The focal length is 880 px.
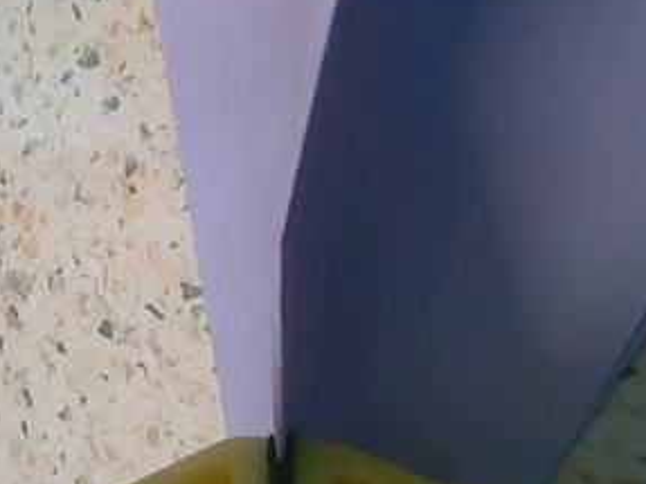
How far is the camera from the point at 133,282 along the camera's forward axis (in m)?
0.126

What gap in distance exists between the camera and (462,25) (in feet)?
0.314

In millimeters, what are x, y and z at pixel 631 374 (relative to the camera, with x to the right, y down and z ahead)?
(30, 13, 90)

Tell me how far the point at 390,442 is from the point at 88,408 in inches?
1.97

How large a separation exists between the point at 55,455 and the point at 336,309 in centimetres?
5.8

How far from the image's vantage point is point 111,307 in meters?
0.129

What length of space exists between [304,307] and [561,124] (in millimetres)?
39

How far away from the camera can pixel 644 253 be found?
8.8cm

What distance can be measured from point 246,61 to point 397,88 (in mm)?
22

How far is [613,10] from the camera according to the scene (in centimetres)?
8.6

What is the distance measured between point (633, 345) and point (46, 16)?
0.095m

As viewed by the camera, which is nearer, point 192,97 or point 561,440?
point 561,440

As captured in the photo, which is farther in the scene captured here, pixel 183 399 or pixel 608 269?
pixel 183 399

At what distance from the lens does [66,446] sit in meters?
0.136

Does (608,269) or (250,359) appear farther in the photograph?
(250,359)

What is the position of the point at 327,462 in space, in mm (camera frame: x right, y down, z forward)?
(0, 21, 85)

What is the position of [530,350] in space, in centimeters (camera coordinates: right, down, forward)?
(2.2, 1.1, 9.6)

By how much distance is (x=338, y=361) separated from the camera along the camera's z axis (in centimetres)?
10.9

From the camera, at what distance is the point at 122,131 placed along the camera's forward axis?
0.124 metres

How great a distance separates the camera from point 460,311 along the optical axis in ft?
0.328
